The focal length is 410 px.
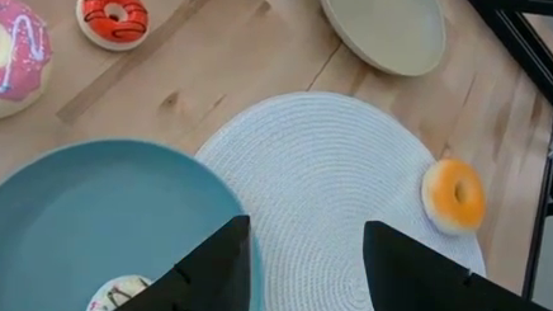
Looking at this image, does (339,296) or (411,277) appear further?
(339,296)

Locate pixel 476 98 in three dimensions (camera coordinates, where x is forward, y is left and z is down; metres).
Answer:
(0.569, -0.277, -0.079)

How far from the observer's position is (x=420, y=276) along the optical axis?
0.245 ft

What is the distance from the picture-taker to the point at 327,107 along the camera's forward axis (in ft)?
1.351

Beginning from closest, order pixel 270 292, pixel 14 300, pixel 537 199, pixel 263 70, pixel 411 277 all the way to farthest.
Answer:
pixel 411 277 < pixel 14 300 < pixel 270 292 < pixel 263 70 < pixel 537 199

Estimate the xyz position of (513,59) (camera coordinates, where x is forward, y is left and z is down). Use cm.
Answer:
(66.9, -38.5, -15.7)

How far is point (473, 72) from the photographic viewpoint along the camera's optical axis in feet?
1.920

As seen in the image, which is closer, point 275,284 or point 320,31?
point 275,284

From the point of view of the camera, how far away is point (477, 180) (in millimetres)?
460

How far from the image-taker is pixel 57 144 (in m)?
0.274

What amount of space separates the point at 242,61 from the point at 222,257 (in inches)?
12.29

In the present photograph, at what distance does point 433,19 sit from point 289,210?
34.2 centimetres

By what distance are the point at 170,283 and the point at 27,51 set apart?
24.6 centimetres

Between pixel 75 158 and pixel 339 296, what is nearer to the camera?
pixel 75 158

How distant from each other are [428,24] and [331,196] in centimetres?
29.0

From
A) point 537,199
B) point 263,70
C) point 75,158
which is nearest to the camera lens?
point 75,158

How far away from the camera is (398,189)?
0.433m

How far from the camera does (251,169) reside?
1.135ft

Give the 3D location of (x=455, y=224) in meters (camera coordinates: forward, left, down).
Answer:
(0.431, -0.189, 0.072)

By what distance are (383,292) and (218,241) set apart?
0.038 m

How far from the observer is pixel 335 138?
0.406 meters

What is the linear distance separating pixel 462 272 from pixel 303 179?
29.6 centimetres

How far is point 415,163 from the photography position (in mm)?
458
